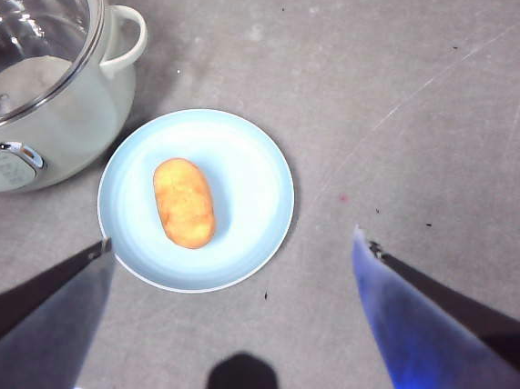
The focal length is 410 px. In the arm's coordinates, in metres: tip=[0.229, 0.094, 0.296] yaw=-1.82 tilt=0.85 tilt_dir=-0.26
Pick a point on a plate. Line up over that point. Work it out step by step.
Plate: pixel (246, 161)
Going straight down, the gripper lands at: (227, 337)
Error right in the picture ≈ 0.016 m
Error up in the picture ≈ 0.180 m
Picture right, in the arm's axes = (cos(yaw), sin(yaw)) = (cos(-1.82), sin(-1.82)) = (-0.247, -0.969)
Picture up, in the arm's axes = (-sin(yaw), cos(yaw)) = (0.969, -0.247)
Move = error right × picture right + error up × picture up = 0.016 × (-0.247, -0.969) + 0.180 × (0.969, -0.247) = (0.170, -0.060) m
Target = tip + move = (0.229, 0.094) + (0.170, -0.060) = (0.399, 0.034) m
Distance to move = √(0.170² + (-0.060)²) = 0.180 m
Lined up to begin with (within 0.02 m)? 0.180 ≥ 0.02, so no
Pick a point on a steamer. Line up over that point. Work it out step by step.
Steamer: pixel (93, 125)
Going straight down, the gripper lands at: (227, 337)
Error right in the picture ≈ -0.135 m
Error up in the picture ≈ 0.180 m
Picture right, in the arm's axes = (cos(yaw), sin(yaw)) = (cos(-1.82), sin(-1.82)) = (-0.247, -0.969)
Picture up, in the arm's axes = (-sin(yaw), cos(yaw)) = (0.969, -0.247)
Move = error right × picture right + error up × picture up = -0.135 × (-0.247, -0.969) + 0.180 × (0.969, -0.247) = (0.208, 0.086) m
Target = tip + move = (0.229, 0.094) + (0.208, 0.086) = (0.437, 0.180) m
Distance to move = √(0.208² + 0.086²) = 0.225 m
Lined up to begin with (within 0.02 m)? 0.225 ≥ 0.02, so no
